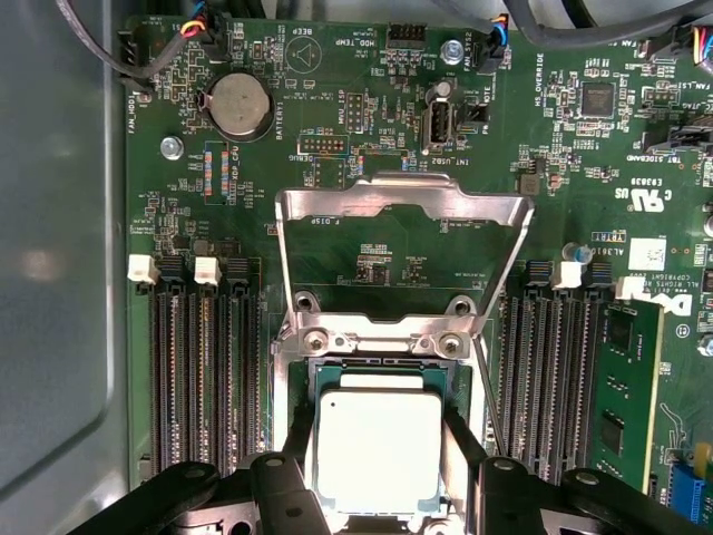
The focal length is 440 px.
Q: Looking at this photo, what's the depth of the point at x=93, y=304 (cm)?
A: 14.1
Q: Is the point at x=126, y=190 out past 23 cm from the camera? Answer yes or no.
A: No.
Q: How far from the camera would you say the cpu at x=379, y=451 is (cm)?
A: 15.3
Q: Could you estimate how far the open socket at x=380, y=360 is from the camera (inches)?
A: 6.2
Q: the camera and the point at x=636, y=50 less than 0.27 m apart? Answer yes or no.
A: Yes.
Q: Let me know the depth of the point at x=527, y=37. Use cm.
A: 13.5
